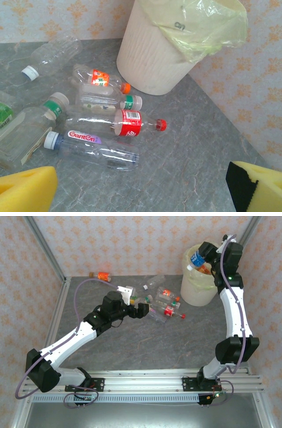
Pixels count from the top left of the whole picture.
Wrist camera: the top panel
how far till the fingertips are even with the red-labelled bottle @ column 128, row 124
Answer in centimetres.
Approx. 25.5 centimetres.
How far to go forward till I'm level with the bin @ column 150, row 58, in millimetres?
387 millimetres in the pointing direction.
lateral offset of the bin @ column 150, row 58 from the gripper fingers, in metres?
I'd say 0.022 metres to the right.
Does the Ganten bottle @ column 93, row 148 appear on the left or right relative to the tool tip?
I'm going with left.
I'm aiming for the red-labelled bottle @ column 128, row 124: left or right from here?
I'd say left.
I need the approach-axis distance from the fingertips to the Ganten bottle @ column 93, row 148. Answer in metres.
0.185 metres.
